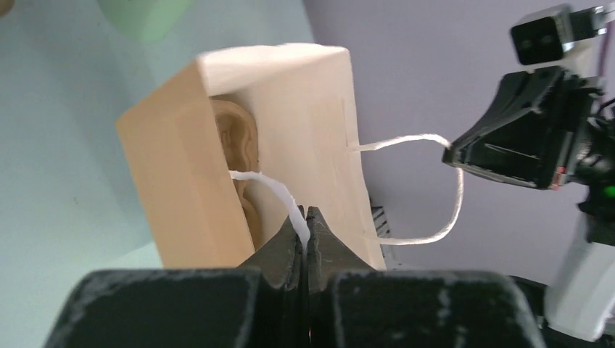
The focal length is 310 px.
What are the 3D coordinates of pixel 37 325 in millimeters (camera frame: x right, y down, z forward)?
(-318, 176, 363)

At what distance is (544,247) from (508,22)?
495 millimetres

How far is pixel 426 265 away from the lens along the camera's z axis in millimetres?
900

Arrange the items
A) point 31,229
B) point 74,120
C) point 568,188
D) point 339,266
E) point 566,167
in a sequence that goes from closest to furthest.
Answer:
point 339,266, point 566,167, point 31,229, point 74,120, point 568,188

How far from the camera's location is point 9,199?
36.2 centimetres

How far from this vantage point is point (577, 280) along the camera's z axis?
1.235 ft

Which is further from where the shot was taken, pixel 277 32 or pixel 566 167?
pixel 277 32

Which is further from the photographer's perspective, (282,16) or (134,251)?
(282,16)

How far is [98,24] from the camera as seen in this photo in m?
0.460

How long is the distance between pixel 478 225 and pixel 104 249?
2.582 feet

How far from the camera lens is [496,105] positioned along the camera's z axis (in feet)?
0.903

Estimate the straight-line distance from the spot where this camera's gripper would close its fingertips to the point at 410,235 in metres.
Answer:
0.833

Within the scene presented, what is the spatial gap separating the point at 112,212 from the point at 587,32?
0.565 meters

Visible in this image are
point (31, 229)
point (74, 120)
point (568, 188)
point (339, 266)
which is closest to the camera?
point (339, 266)

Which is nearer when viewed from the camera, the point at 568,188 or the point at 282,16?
the point at 568,188

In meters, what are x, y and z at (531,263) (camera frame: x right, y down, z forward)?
(0.522, 0.207, 0.726)

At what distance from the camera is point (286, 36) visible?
75.7 centimetres

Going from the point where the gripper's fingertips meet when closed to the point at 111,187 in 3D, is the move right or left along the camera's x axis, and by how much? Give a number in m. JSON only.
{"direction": "left", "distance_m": 0.279}

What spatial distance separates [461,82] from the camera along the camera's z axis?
71.1cm

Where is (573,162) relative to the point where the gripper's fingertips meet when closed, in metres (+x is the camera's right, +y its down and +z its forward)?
(0.216, -0.028, 0.101)

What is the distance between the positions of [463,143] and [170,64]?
490mm

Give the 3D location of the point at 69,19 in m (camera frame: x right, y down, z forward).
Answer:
(-0.337, -0.219, 0.435)

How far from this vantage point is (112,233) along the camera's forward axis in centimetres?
43.1

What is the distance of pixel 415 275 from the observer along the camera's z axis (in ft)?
0.111

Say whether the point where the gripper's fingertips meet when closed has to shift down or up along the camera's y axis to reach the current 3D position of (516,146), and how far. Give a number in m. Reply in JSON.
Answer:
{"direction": "up", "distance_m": 0.042}

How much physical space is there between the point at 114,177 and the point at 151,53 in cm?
21.6

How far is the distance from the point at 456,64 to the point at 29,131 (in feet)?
2.569
